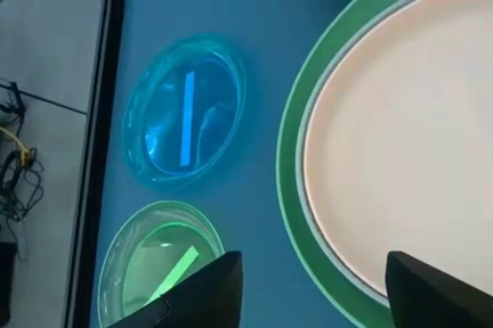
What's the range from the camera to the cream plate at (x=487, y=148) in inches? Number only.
8.2

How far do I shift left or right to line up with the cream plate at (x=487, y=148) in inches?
4.1 to the right

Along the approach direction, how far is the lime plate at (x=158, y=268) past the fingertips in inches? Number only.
8.2

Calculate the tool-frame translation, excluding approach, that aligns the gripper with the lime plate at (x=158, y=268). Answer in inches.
5.1 to the left, 4.5 down

